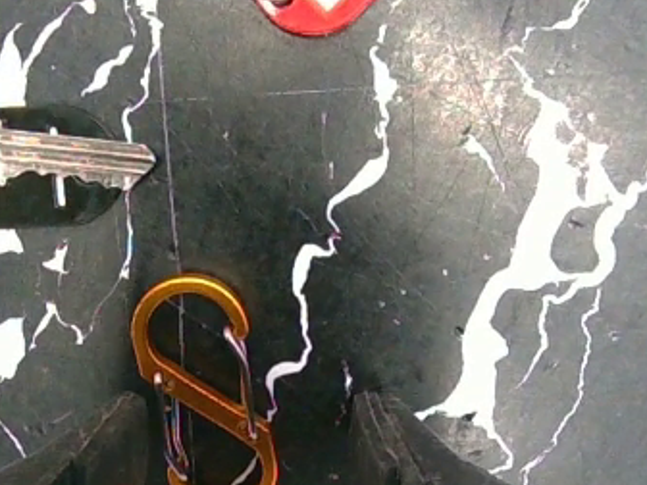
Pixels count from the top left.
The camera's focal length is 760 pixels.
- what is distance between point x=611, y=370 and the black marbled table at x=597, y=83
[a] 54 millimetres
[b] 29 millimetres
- [a] 54 millimetres
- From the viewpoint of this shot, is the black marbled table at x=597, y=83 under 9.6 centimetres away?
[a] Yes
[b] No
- [b] No
